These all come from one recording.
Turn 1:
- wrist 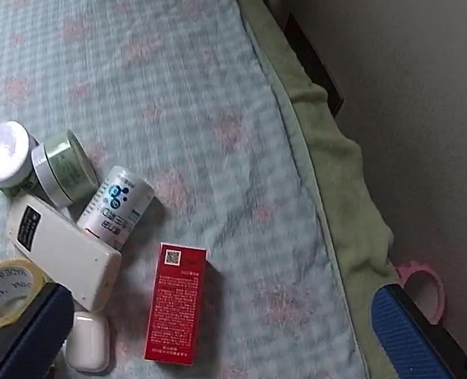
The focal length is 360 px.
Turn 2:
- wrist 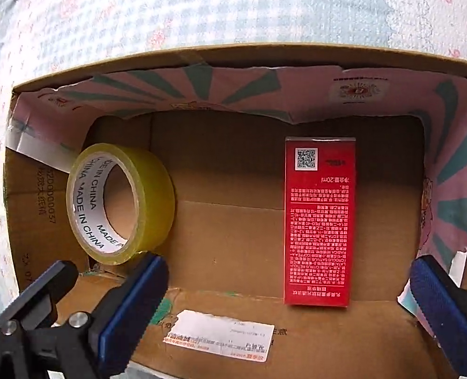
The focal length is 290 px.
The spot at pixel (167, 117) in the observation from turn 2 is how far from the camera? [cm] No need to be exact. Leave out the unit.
21
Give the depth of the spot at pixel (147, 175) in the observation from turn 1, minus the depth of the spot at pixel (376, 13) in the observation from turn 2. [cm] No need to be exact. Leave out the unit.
19
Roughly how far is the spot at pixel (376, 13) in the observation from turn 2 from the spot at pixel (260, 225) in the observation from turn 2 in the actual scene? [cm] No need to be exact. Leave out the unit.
19
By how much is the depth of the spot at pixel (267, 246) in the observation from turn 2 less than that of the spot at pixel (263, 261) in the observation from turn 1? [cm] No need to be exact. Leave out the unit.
12
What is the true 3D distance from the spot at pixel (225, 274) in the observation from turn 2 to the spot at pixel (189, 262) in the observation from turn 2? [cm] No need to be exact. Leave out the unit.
3
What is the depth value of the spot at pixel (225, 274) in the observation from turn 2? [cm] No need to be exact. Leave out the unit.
21
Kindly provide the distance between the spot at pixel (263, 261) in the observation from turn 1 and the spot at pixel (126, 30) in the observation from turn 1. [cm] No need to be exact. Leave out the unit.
34
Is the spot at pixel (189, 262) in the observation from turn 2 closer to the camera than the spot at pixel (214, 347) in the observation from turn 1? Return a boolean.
True
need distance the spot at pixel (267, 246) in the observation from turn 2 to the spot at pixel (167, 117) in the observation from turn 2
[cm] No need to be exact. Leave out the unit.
12
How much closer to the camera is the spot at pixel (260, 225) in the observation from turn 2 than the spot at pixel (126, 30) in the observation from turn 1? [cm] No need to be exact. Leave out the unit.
23
